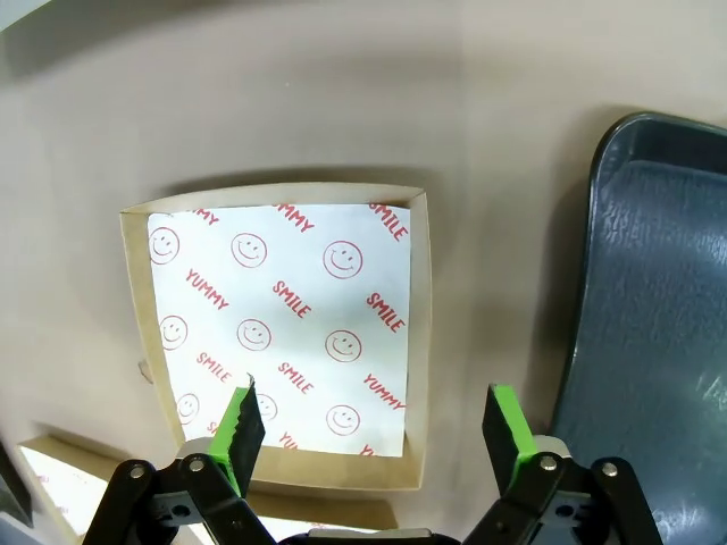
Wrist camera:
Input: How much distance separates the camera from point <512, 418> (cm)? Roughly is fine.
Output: 11 centimeters.
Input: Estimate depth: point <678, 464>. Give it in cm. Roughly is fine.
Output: 20 centimeters.
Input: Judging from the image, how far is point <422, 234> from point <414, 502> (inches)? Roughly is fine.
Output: 7 inches.
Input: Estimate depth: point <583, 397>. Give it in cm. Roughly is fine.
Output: 19 centimeters.
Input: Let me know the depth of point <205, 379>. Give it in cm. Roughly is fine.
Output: 21 centimeters.
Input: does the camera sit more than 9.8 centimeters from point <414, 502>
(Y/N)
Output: Y.
